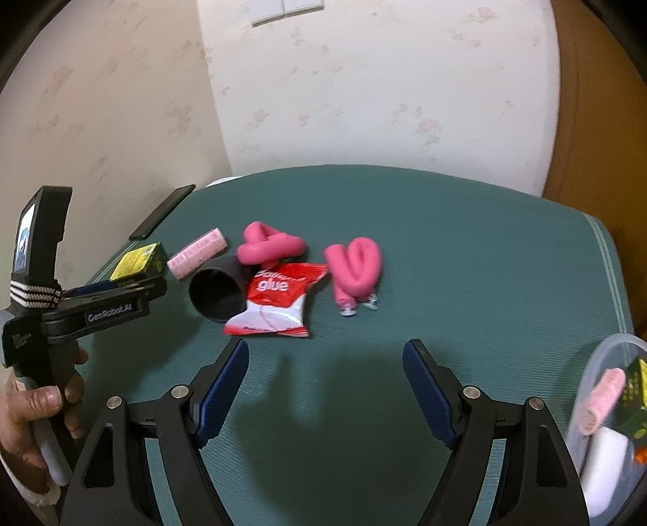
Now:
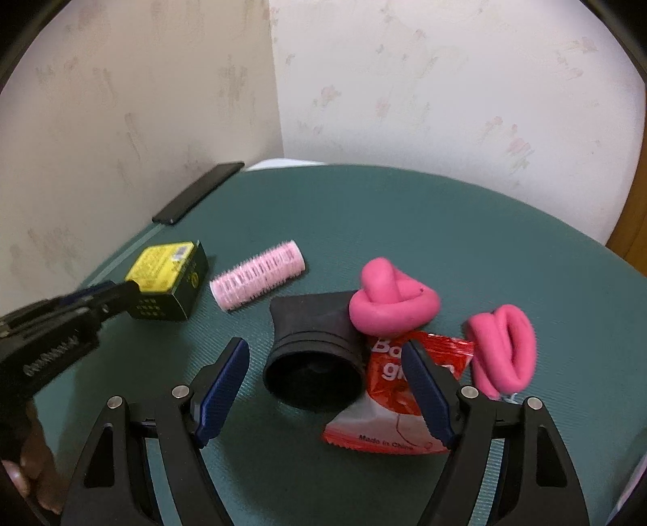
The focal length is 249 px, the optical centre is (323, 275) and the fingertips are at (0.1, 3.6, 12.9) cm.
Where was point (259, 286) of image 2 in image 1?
[197, 258]
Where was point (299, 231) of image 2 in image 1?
[228, 224]
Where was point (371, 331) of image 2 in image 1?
[248, 262]
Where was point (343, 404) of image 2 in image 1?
[237, 312]
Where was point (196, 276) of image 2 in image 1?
[160, 264]
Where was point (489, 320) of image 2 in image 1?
[337, 248]
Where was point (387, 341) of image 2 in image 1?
[263, 271]
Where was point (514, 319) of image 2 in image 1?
[362, 245]
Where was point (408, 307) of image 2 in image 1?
[270, 244]
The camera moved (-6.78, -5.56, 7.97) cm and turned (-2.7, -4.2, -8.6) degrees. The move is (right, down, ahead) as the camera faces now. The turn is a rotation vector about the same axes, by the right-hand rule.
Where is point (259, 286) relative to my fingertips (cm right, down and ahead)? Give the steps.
In image 1: (197, 258)
Lens distortion: too large to triangulate
Estimated depth ≈ 17.2 cm
Right of the camera = (x - centre x) · depth / focal length = (259 - 323) · 17.2 / 249 = -4.4 cm
Down from the camera = (y - centre y) · depth / focal length = (286 - 275) · 17.2 / 249 = 0.8 cm
From the fingertips = (right, down, depth) - fingertips = (-4.4, 0.8, 17.2) - (0.1, 3.6, 12.9) = (-4.5, -2.8, 4.3) cm
Between the fingers? no
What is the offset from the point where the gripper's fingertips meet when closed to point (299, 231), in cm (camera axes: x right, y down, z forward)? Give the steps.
In image 1: (228, 224)
Lens distortion: too large to triangulate
Estimated depth ≈ 22.3 cm
Right of the camera = (x - centre x) · depth / focal length = (299 - 323) · 22.3 / 249 = -2.1 cm
Down from the camera = (y - centre y) · depth / focal length = (231 - 275) · 22.3 / 249 = -3.9 cm
From the fingertips = (right, down, depth) - fingertips = (-2.1, -3.9, 22.3) - (0.1, 3.6, 12.9) = (-2.2, -7.5, 9.4) cm
Between the fingers? no
